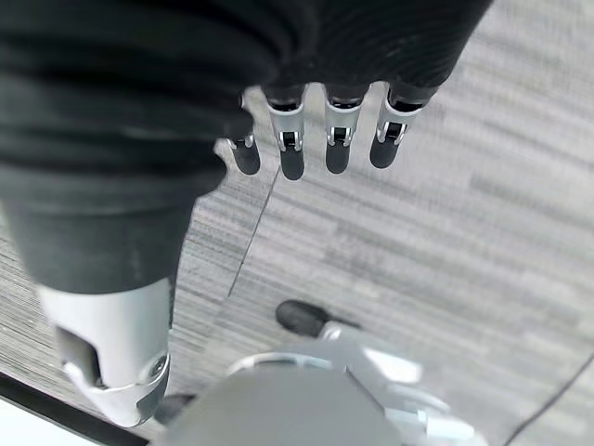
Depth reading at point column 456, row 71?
Its depth is about 56.9 cm.

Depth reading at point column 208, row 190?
Its depth is about 6.5 cm.

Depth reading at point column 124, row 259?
Its depth is about 6.2 cm.

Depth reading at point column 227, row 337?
Its depth is about 62.6 cm.

